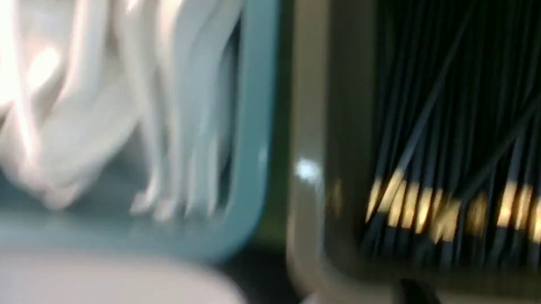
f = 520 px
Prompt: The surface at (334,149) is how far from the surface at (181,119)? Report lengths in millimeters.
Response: 80

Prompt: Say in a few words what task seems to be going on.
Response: Sorting utensils into bins

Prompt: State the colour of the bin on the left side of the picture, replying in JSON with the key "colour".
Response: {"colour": "light blue"}

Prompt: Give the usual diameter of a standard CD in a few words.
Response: About 12 centimetres

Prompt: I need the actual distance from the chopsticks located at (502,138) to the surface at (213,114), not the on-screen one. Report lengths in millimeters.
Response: 159

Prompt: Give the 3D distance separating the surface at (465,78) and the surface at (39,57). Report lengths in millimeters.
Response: 221

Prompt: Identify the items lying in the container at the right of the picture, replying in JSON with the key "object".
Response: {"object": "dark thin sticks with gold bands, like chopsticks"}

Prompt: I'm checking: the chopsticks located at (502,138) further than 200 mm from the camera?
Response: Yes.

